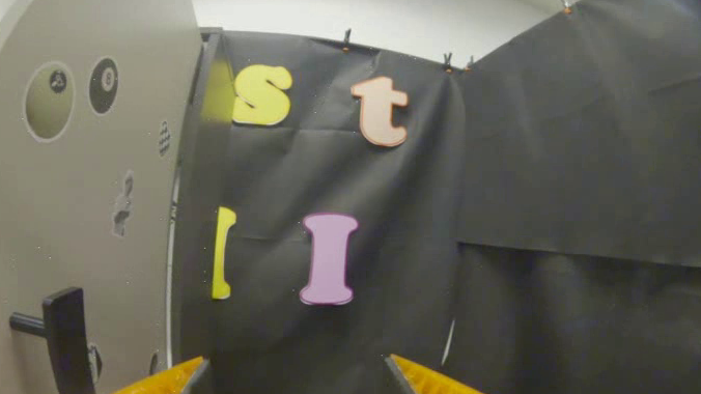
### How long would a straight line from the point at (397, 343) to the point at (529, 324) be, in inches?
The distance separating the point at (397, 343) and the point at (529, 324) is roughly 15.2 in.

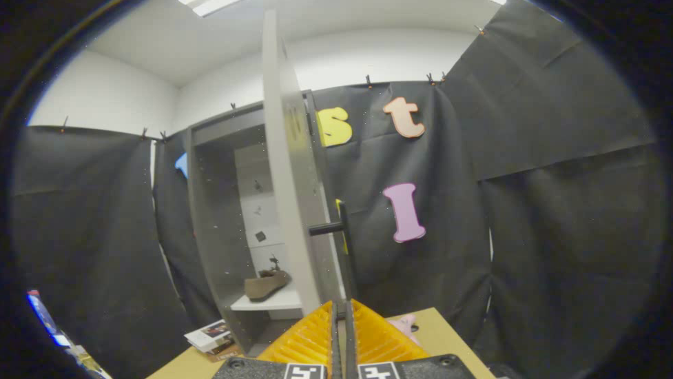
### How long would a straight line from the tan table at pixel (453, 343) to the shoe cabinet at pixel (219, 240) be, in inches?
The distance separating the tan table at pixel (453, 343) and the shoe cabinet at pixel (219, 240) is roughly 35.1 in.

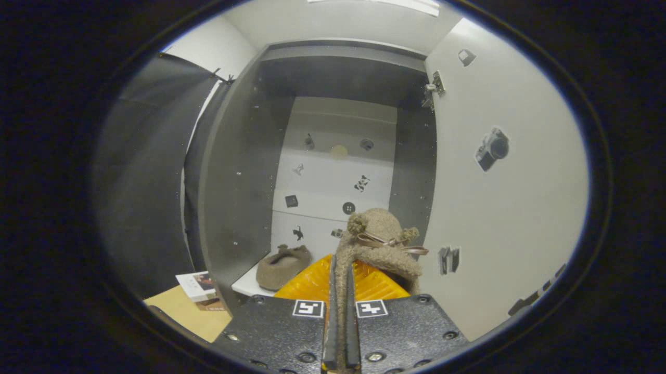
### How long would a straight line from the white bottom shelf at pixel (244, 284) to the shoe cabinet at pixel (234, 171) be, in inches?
The distance separating the white bottom shelf at pixel (244, 284) and the shoe cabinet at pixel (234, 171) is roughly 11.2 in.

